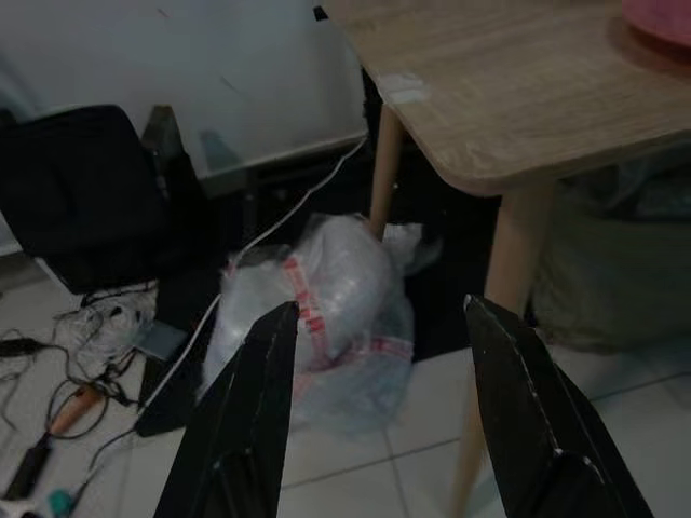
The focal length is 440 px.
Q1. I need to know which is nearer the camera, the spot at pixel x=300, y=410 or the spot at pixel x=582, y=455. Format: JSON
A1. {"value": "spot at pixel x=582, y=455"}

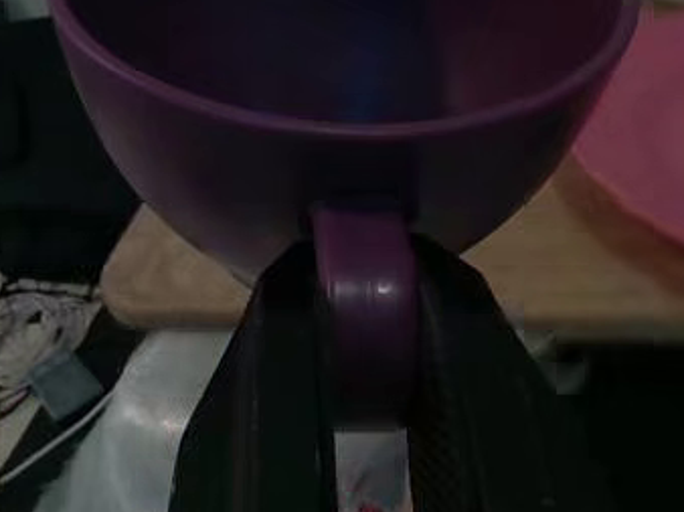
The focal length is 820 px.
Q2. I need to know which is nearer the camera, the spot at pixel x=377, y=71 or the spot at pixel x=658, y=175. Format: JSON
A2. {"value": "spot at pixel x=377, y=71"}

